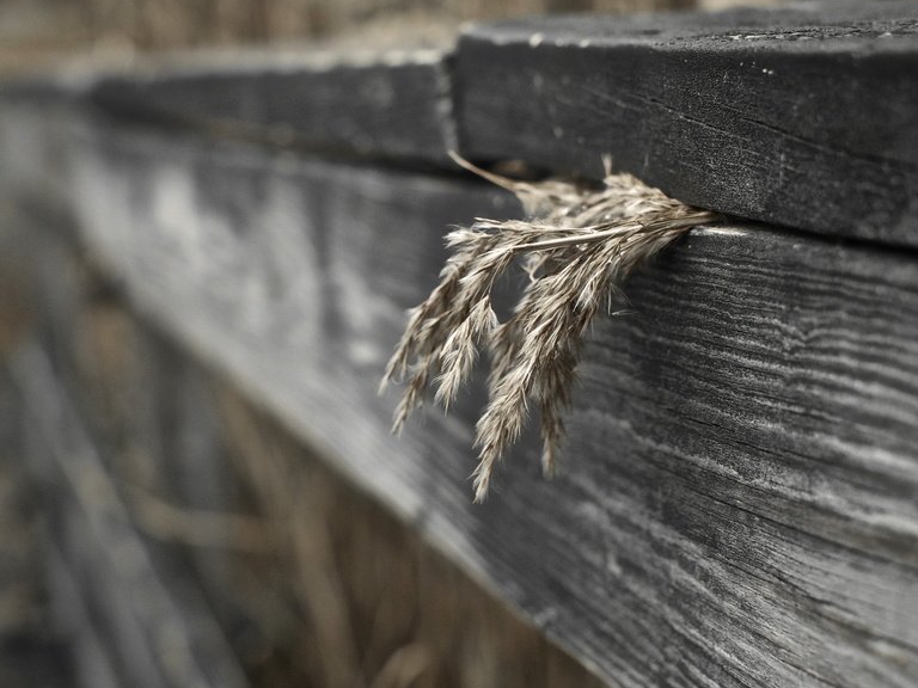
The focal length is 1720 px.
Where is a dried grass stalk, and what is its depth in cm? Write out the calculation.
Location: (544, 309)
Edge pixels: (398, 429), (635, 178)
Span in pixels = sqrt((635 - 398)^2 + (429 - 178)^2) = 345 px
True span ≈ 9.5 cm
Depth = focal length * true span / span in pixels = 1720 * 9.5 / 345 = 47.4 cm
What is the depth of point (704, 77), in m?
0.46
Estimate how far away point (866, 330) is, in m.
0.42
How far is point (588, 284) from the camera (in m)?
0.46
